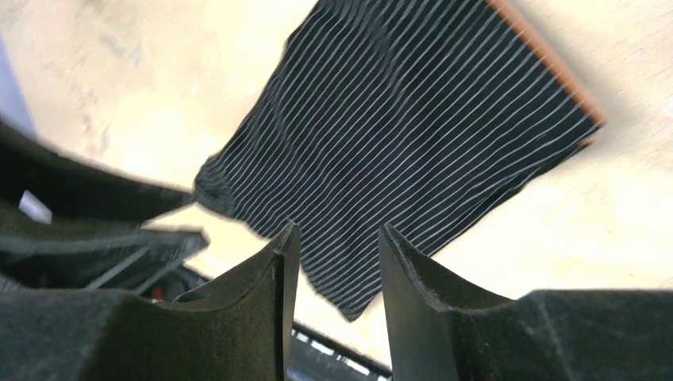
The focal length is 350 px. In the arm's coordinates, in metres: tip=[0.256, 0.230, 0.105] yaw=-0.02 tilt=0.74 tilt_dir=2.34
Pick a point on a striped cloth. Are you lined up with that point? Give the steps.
Striped cloth: at (414, 114)
Going straight down, the gripper lands at: (416, 173)
Error right in the image ≈ -0.004 m
Error up in the image ≈ 0.037 m
Image right, in the arm's axes = (cos(yaw), sin(yaw)) = (cos(-0.02), sin(-0.02)) = (1.000, -0.020)
Image up, in the arm's axes = (-sin(yaw), cos(yaw)) = (0.020, 1.000)
Move = error right × image right + error up × image up = -0.004 × (1.000, -0.020) + 0.037 × (0.020, 1.000) = (-0.003, 0.037) m
New position = tip + move = (0.256, 0.230) + (-0.003, 0.037) = (0.253, 0.267) m
Distance to move = √((-0.003)² + 0.037²) = 0.037 m
Lined up (within 0.02 m)? 0.037 ≥ 0.02, so no
